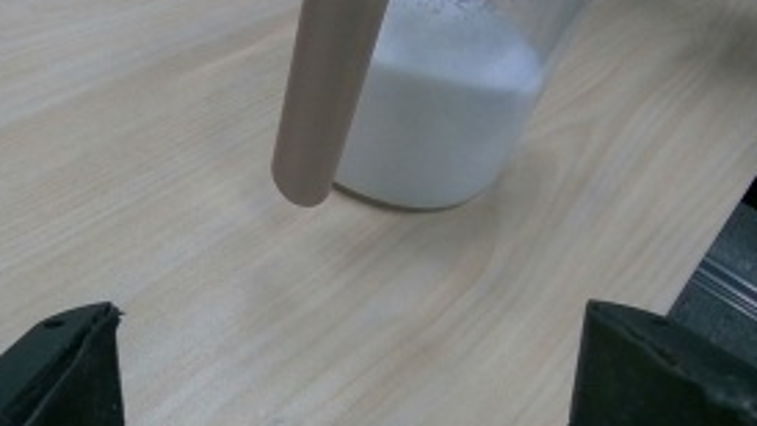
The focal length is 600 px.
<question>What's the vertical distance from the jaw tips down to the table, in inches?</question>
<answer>1.6</answer>
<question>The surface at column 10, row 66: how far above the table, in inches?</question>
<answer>0.0</answer>
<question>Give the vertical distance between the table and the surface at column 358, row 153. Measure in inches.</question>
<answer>0.7</answer>
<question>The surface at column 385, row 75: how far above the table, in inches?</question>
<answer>1.8</answer>
